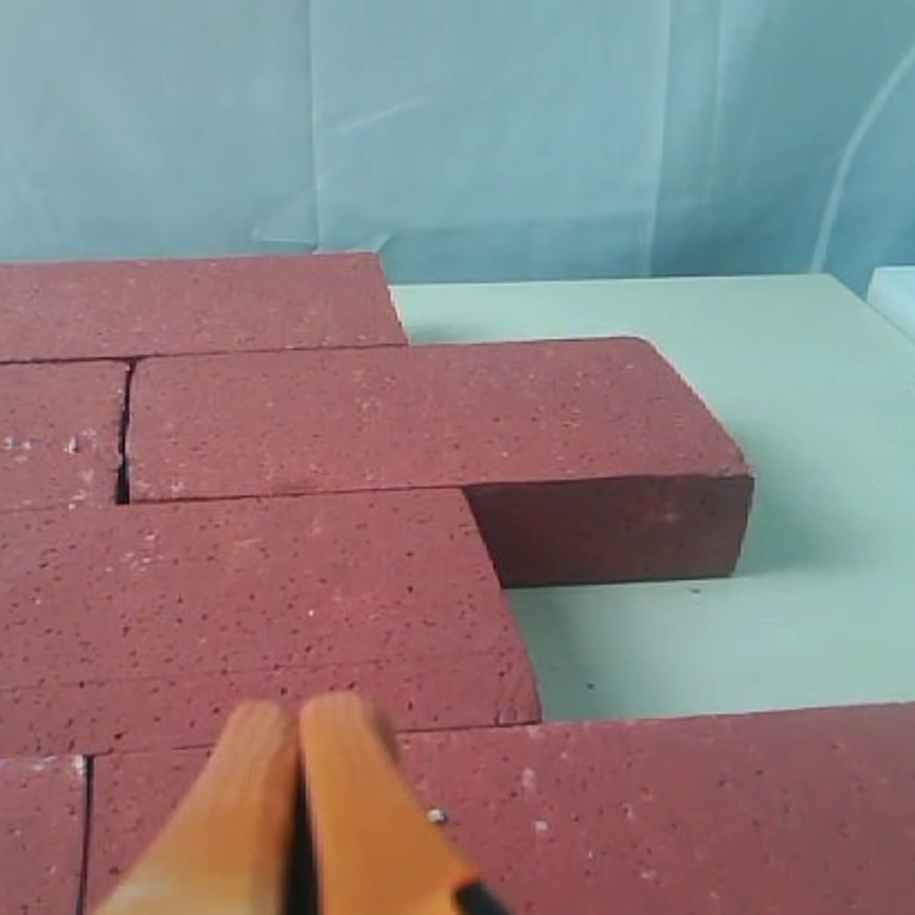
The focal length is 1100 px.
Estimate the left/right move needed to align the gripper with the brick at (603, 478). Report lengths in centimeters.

11.2 to the right

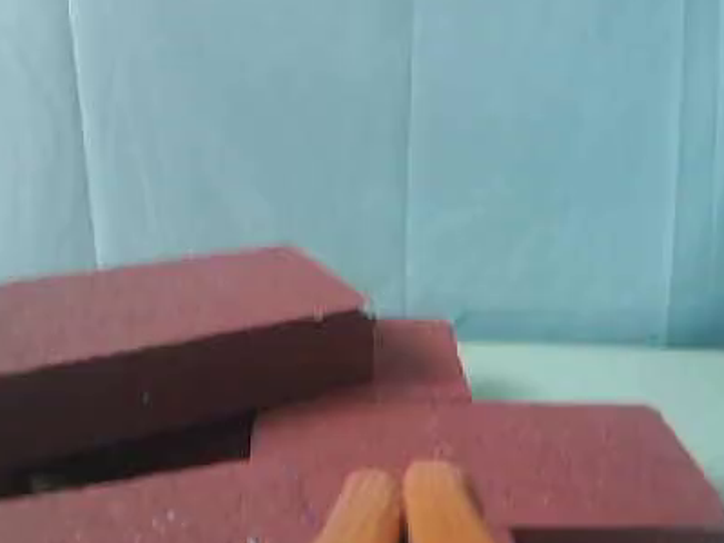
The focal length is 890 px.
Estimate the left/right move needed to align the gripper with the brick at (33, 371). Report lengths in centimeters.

17.3 to the left

